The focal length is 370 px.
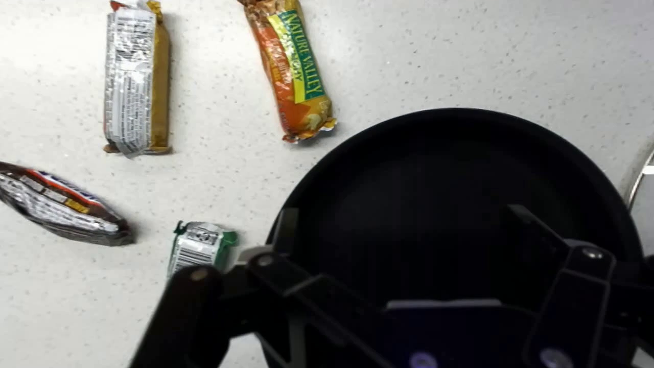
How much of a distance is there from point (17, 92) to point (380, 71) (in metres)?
0.298

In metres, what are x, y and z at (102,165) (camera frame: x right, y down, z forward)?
(-0.191, -0.012, 0.313)

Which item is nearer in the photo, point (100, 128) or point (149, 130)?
point (149, 130)

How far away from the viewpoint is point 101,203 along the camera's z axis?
0.306 metres

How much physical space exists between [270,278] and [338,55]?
0.241 metres

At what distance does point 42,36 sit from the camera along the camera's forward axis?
30.1 cm

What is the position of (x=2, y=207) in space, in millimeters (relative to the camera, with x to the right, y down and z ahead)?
(-277, 23, 316)

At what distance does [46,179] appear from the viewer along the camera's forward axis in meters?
0.302

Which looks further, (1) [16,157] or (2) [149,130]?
(1) [16,157]

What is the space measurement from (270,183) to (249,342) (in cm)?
14.4

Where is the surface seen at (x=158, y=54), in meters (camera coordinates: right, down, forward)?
(-0.131, -0.096, 0.285)

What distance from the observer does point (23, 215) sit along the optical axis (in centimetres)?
28.6

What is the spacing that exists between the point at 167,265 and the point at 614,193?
1.146ft

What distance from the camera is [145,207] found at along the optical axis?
1.040 feet

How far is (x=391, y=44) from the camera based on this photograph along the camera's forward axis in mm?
305

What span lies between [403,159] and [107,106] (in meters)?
0.235

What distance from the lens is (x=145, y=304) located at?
32.6 cm

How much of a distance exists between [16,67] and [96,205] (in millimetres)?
131

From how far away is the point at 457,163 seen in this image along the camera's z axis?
0.311 metres

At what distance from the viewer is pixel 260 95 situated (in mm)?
308
